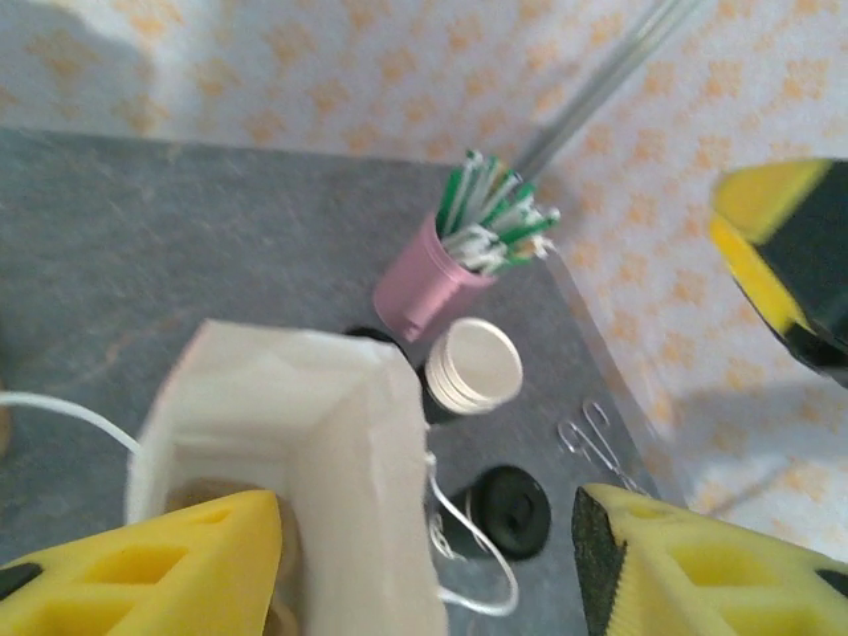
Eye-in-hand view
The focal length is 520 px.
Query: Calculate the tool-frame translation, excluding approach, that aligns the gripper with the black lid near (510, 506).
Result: right 8.0 centimetres and down 29.0 centimetres
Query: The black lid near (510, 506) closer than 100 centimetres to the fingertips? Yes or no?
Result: yes
